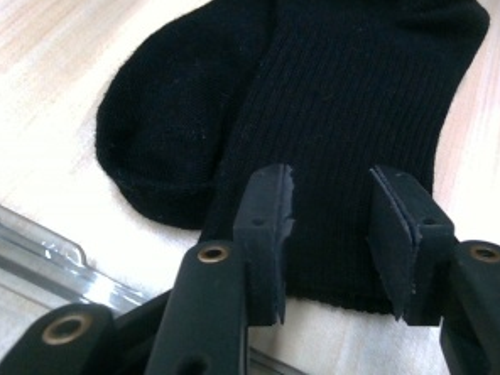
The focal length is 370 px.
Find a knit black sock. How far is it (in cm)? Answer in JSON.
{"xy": [379, 32], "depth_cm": 14.4}
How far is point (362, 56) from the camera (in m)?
0.13
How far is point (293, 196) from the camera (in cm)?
9.6
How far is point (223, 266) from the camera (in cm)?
6.4
